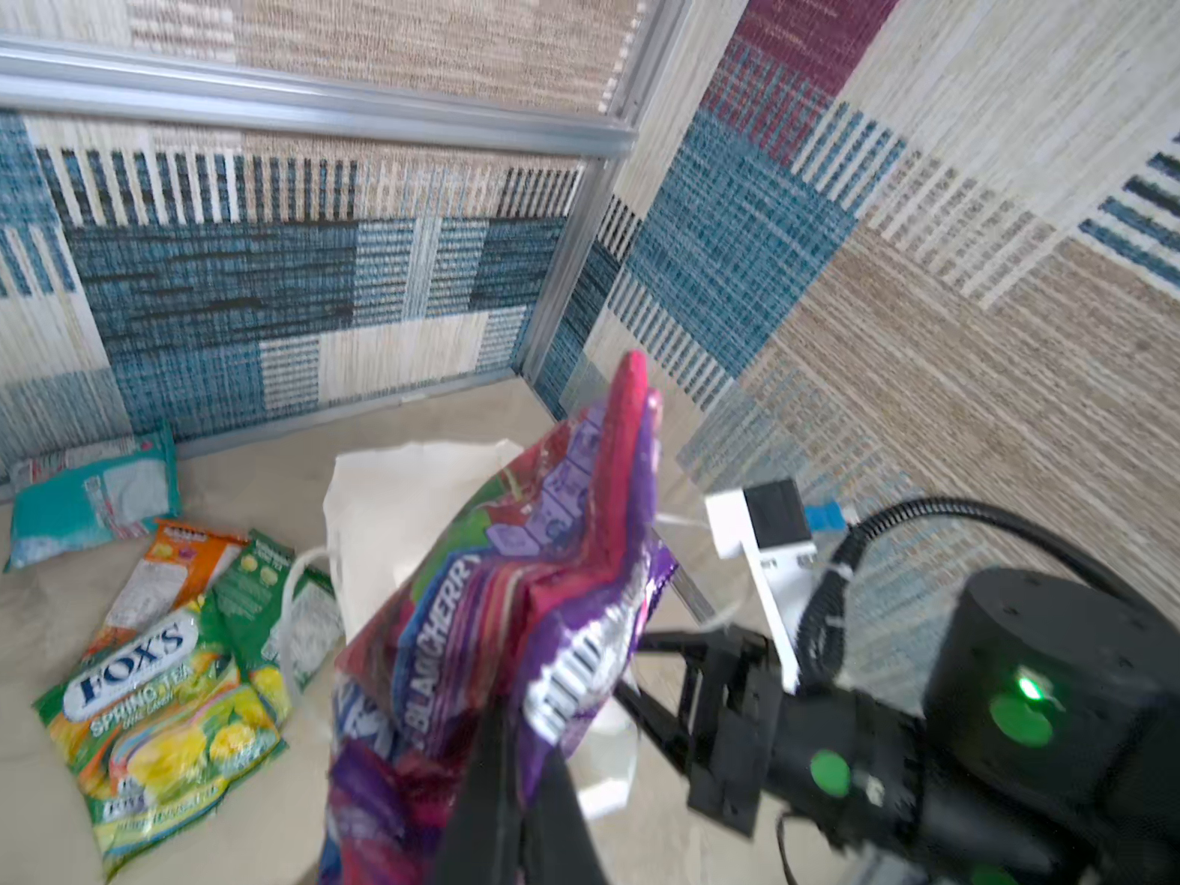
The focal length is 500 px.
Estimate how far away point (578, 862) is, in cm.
6.0
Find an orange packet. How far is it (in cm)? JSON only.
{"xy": [190, 554], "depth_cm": 49.9}
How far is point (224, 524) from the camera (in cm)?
55.2
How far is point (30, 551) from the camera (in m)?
0.46
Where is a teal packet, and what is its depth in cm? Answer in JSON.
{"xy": [91, 494], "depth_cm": 49.0}
